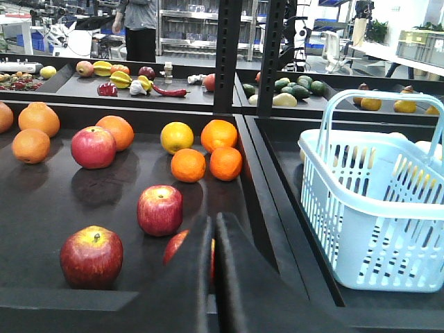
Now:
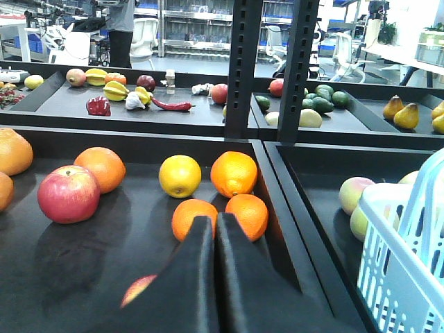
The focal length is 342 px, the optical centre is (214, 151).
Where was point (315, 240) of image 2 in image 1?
[272, 171]
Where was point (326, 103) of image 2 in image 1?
[303, 90]
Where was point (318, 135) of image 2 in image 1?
[290, 112]
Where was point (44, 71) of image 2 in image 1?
[56, 63]
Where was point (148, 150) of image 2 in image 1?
[151, 122]
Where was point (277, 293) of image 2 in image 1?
on the gripper
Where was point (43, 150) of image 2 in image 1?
[65, 122]
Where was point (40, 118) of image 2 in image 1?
[60, 97]
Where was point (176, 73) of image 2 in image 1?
[173, 65]
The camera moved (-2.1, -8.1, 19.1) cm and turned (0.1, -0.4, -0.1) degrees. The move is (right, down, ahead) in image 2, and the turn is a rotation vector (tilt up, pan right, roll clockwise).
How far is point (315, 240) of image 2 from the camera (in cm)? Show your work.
In image 1: (272, 171)
Lens distortion: small
Corrected for the turn = (272, 171) rotated by (-0.1, 0.4, 0.1) degrees = (274, 172)
Disparity in y = 172 − 240 = -68 px
Pixels from centre = 172 − 151 = 21 px
Depth = (focal length × move down − pixels from centre × move ahead) / disparity = (342 × (-8.1) − 21 × 19.1) / (-68) = (-2770.2 − 401.1) / (-68) = -3171.3 / (-68) = 46.6 cm
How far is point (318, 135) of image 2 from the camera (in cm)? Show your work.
In image 1: (290, 112)
Lens distortion: small
Corrected for the turn = (290, 112) rotated by (-0.1, 0.4, 0.1) degrees = (293, 113)
Disparity in x = 293 − 318 = -25 px
Pixels from centre = 293 − 214 = 79 px
Depth = (focal length × move right − pixels from centre × move ahead) / disparity = (342 × (-2.1) − 79 × 19.1) / (-25) = (-718.2 − 1508.9) / (-25) = -2227.1 / (-25) = 89.1 cm
